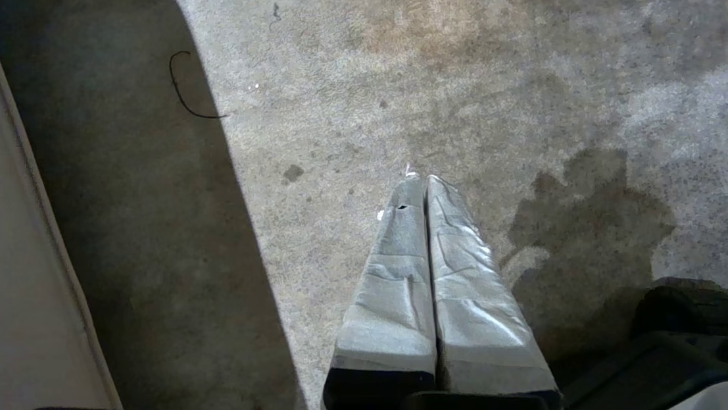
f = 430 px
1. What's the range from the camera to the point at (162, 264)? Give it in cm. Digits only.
55.9
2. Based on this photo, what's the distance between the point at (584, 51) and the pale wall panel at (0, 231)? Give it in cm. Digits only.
59.9
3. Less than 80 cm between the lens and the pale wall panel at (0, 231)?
Yes.
